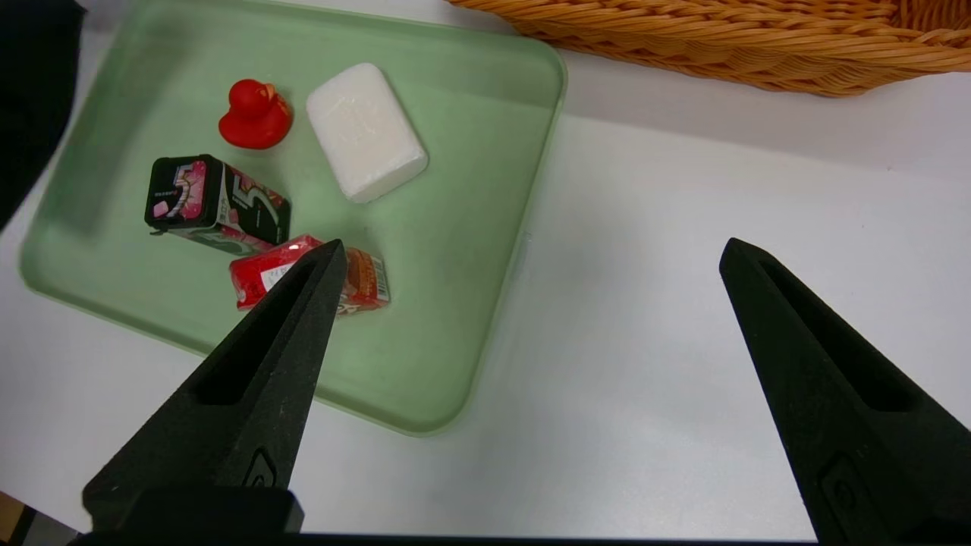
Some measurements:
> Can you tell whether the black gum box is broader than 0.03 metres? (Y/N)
Y
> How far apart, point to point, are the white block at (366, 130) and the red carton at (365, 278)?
0.103 metres
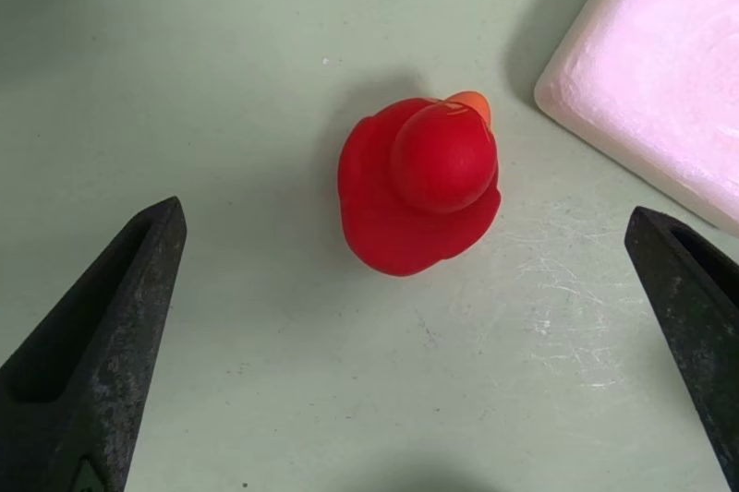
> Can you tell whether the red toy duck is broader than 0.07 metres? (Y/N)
N
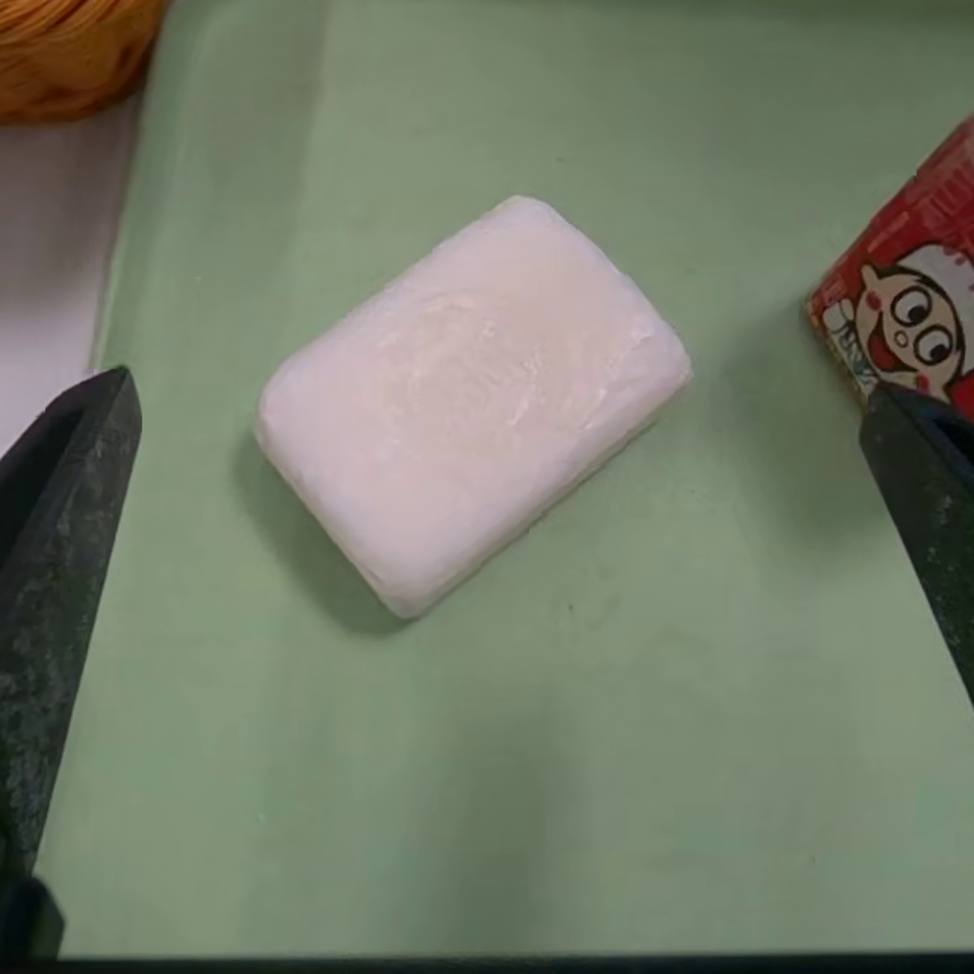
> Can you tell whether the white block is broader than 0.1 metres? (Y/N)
N
